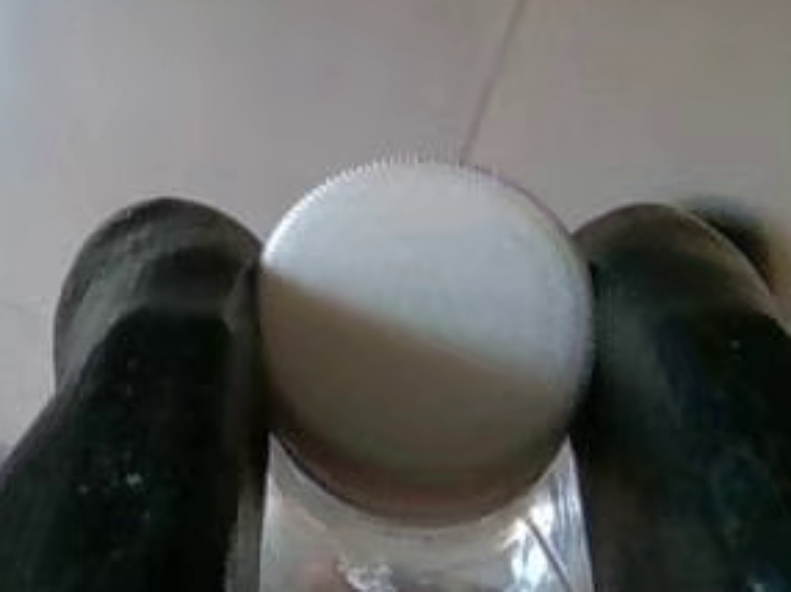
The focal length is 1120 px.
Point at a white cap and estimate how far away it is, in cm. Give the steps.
Pixel: (421, 289)
Endpoints: (424, 164), (424, 518)
Size in pixels = 518 - 164 = 354 px
Physical size: about 2.7 cm
Distance from the camera = focal length * physical size / size in pixels = 1120 * 2.7 / 354 = 8.5 cm
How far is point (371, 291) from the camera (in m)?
0.09
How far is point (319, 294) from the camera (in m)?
0.09
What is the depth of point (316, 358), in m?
0.09
